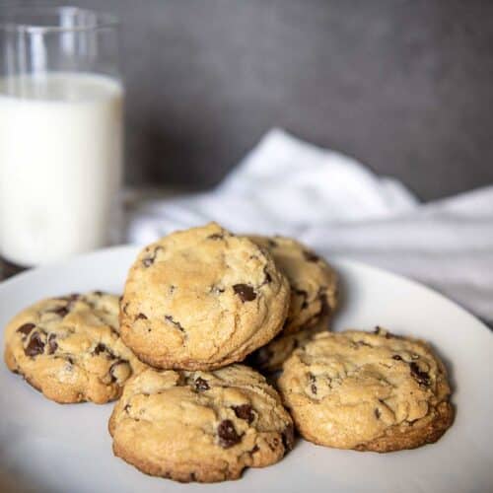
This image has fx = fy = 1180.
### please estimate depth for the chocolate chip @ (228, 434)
47.2 centimetres.

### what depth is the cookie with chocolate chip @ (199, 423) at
47.5 centimetres.

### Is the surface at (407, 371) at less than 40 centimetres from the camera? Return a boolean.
False

